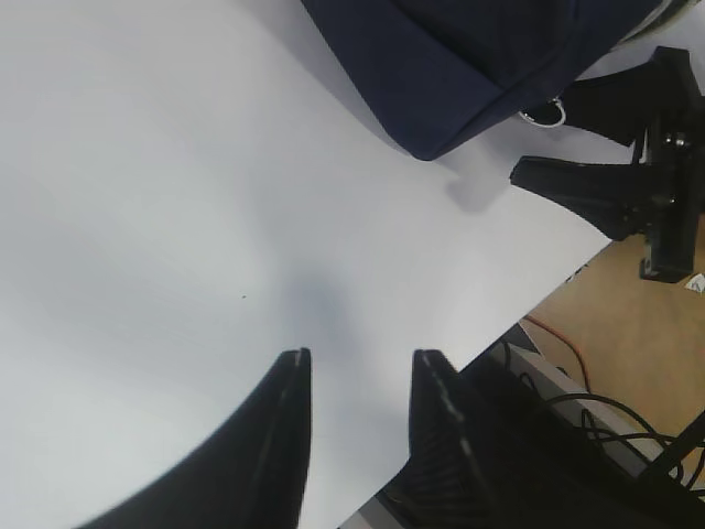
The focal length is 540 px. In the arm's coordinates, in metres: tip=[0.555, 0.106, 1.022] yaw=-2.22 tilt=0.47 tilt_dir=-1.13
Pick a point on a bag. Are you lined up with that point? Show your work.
Bag: at (442, 68)
Where the gripper would land: (273, 309)
Offset right in the picture ≈ 0.075 m
Offset up in the picture ≈ 0.131 m
Picture right, in the arm's axes = (cos(yaw), sin(yaw)) = (cos(-2.22), sin(-2.22)) = (-0.605, -0.797)
Picture up, in the arm's axes = (-sin(yaw), cos(yaw)) = (0.797, -0.605)
Move = offset right · picture right + offset up · picture up = 0.075 · (-0.605, -0.797) + 0.131 · (0.797, -0.605) = (0.059, -0.139) m
Goal = tip + move = (0.555, 0.106) + (0.059, -0.139) = (0.614, -0.033) m
Distance to move = √(0.059² + (-0.139)²) = 0.151 m
Lined up (within 0.02 m)? 0.151 ≥ 0.02, so no
